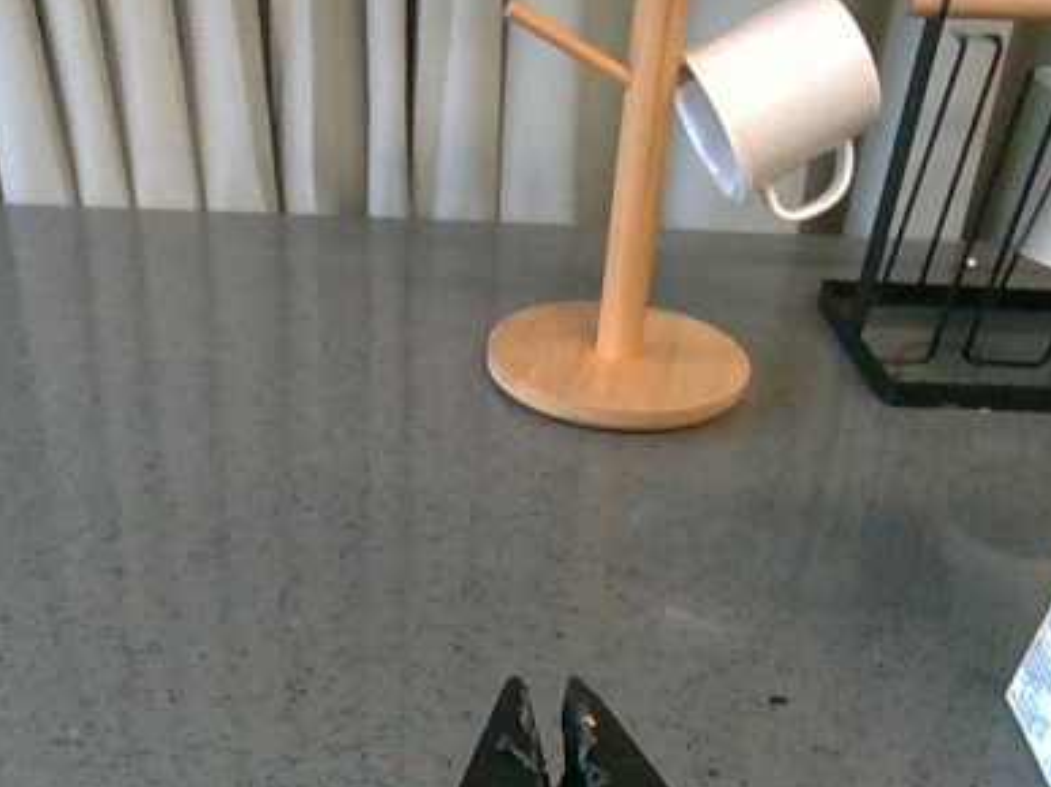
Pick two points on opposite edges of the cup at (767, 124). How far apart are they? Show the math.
Real size ≈ 7.7 cm
Opposite edges: (702, 157), (875, 70)
Apparent size = sqrt((875 - 702)^2 + (157 - 70)^2) = 194 px
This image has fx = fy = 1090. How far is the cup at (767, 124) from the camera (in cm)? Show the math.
Distance = focal length * real size / apparent size = 1090 * 7.7 / 194 = 43.3 cm
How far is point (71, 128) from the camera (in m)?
0.692
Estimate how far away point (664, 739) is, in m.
0.312
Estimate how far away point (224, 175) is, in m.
0.704
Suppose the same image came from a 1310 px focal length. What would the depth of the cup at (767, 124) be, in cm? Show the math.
Distance = focal length * real size / apparent size = 1310 * 7.7 / 194 = 52.0 cm
